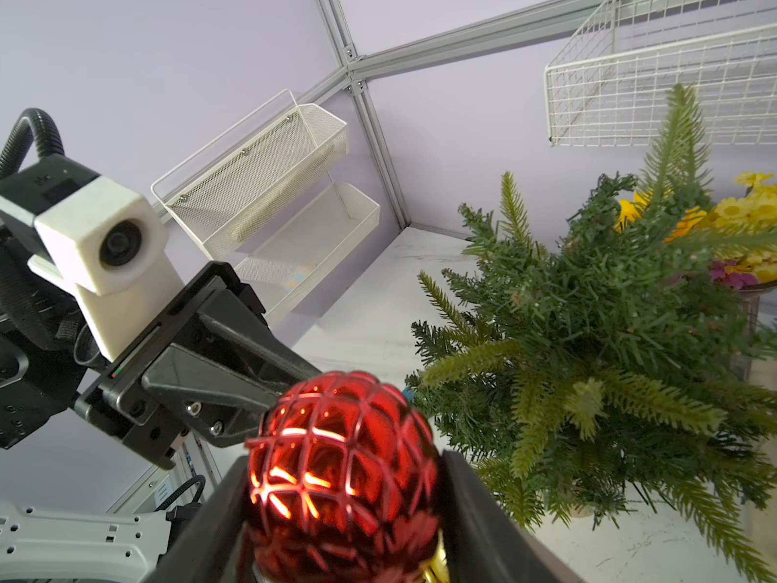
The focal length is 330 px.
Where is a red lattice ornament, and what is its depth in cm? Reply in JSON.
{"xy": [343, 519], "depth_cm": 6.7}
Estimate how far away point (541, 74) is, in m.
0.489
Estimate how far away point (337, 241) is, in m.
0.757
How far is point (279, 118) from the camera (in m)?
0.651
